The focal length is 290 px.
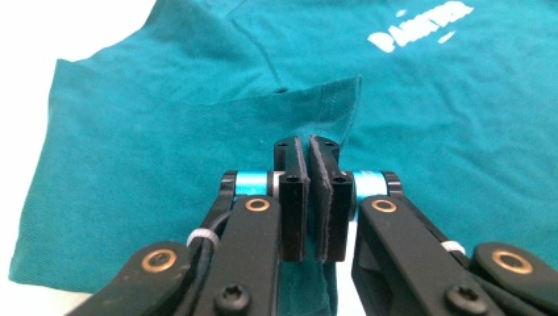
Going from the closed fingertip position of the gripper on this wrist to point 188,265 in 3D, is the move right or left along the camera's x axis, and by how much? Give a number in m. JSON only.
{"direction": "left", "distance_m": 0.028}

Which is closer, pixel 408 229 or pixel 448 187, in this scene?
pixel 408 229

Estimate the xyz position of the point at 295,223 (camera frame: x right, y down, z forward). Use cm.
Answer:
(0.5, 2.0, 8.6)

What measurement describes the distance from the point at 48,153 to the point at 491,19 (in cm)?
38.6

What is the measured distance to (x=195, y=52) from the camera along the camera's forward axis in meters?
0.210

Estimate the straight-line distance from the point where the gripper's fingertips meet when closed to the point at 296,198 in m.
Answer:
0.029

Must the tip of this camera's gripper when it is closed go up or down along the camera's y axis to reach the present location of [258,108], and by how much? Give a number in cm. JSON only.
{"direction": "up", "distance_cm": 3.7}

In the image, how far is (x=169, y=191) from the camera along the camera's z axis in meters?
0.145

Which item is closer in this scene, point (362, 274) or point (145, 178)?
point (362, 274)

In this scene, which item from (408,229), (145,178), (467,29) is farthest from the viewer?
(467,29)

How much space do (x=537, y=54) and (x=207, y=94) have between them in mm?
283

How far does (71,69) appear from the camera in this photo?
198 mm

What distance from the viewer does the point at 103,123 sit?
0.557 ft

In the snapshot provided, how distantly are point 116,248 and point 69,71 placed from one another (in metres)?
0.142

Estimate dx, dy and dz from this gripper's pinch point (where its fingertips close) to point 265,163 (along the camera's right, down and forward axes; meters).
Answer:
(-0.018, -0.003, 0.048)

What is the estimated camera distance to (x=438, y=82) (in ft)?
0.695

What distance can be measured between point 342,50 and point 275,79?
0.226 ft

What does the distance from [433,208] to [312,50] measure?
14.6 centimetres

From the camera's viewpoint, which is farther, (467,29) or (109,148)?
(467,29)

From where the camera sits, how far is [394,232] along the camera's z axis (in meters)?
0.063

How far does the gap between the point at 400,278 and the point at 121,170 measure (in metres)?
0.146

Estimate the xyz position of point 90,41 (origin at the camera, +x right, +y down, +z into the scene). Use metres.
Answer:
(-0.145, -0.089, 0.219)

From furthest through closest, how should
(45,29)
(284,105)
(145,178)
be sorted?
(45,29) > (284,105) > (145,178)

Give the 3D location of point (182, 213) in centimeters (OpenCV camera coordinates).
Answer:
(-4.6, 2.8, 13.9)

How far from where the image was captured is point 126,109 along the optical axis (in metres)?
0.177

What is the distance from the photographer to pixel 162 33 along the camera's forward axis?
0.217m

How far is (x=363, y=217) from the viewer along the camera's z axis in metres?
0.072
